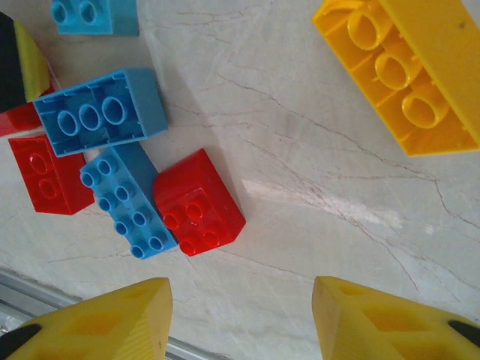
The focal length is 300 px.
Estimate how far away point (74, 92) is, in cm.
14.5
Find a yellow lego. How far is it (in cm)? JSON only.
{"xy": [409, 52], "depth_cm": 8.8}
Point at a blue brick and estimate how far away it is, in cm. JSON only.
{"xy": [121, 175], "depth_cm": 15.6}
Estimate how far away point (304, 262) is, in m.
0.158
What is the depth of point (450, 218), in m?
0.125
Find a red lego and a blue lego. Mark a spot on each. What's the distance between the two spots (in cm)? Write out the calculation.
Red lego: at (197, 208), depth ≈ 14.4 cm
Blue lego: at (115, 109), depth ≈ 14.0 cm
Gap in the image plane ≈ 6.1 cm
Depth gap = 14.4 − 14.0 = 0.4 cm
Straight-line distance = √(gap in the image plane² + depth gap²) = √(6.1² + 0.4²) = 6.1 cm
